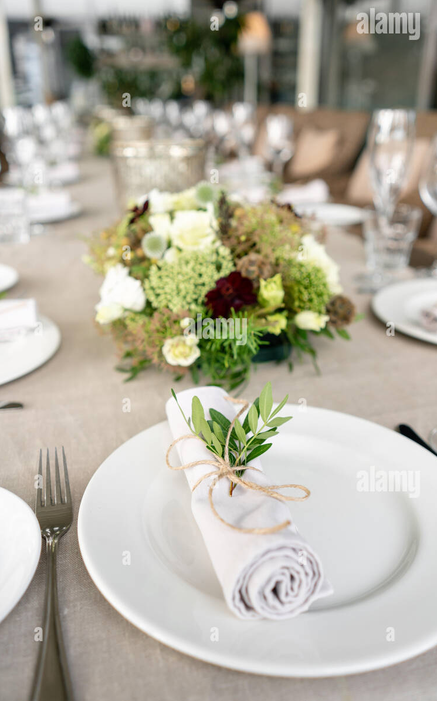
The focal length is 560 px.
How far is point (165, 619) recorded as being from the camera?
35cm

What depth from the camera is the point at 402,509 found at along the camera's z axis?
0.47m

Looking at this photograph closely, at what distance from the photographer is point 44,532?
45cm

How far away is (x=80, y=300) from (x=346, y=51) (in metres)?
5.42

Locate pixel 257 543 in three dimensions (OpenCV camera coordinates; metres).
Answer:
(0.03, 0.12, 0.36)

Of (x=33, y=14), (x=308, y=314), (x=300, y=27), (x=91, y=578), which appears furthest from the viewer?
(x=33, y=14)

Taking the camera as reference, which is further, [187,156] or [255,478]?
[187,156]

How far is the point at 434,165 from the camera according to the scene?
105cm

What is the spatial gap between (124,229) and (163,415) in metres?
0.32

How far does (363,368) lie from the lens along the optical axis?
769 mm

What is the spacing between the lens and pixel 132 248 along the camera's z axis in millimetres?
791

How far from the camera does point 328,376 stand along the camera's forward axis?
29.5 inches

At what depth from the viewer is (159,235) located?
757mm

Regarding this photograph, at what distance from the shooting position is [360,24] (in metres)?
5.01

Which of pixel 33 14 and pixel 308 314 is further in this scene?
pixel 33 14

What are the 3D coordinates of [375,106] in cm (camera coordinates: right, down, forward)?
(138, -213, 490)

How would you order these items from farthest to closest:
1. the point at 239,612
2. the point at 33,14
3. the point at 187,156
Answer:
1. the point at 33,14
2. the point at 187,156
3. the point at 239,612

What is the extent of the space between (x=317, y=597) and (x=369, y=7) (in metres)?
5.64

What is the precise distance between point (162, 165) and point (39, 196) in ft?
1.96

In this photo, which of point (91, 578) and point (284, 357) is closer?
point (91, 578)

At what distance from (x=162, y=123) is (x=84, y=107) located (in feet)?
15.0

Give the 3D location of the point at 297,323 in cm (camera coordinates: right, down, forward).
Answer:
(11, -4, 75)

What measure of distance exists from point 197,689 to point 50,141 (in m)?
2.54
